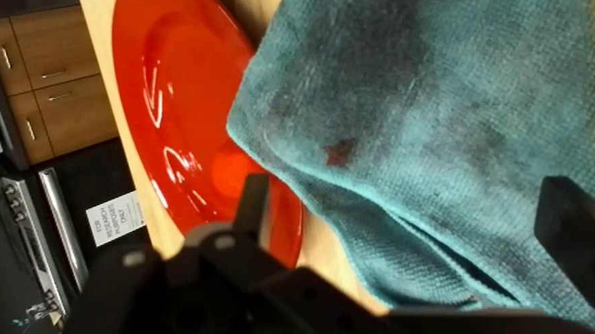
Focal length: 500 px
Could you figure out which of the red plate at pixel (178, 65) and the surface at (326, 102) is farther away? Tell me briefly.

the red plate at pixel (178, 65)

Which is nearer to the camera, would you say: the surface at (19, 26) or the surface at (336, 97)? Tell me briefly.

The surface at (336, 97).

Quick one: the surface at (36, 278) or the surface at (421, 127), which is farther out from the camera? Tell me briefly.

My answer is the surface at (36, 278).

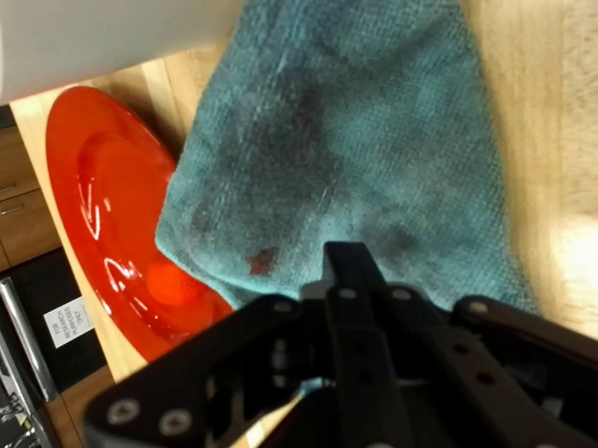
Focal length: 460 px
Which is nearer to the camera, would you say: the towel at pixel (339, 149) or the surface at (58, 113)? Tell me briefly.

The towel at pixel (339, 149).

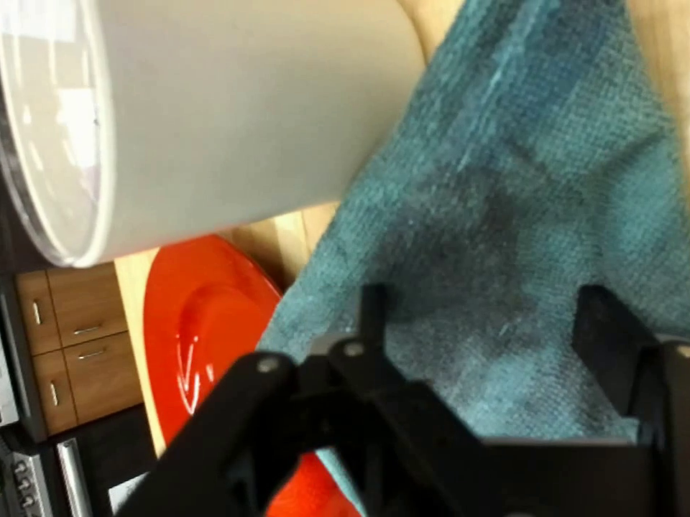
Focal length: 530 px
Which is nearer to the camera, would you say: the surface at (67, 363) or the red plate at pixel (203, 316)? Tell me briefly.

The red plate at pixel (203, 316).

